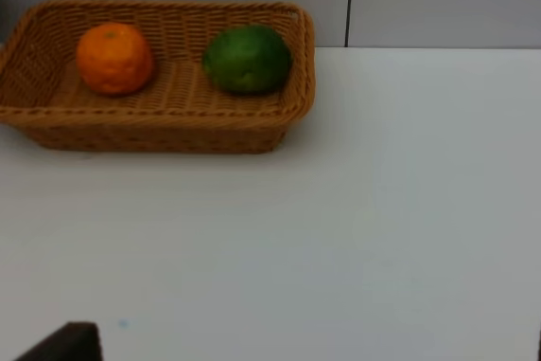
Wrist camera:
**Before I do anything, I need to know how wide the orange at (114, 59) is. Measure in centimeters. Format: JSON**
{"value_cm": 6.9}

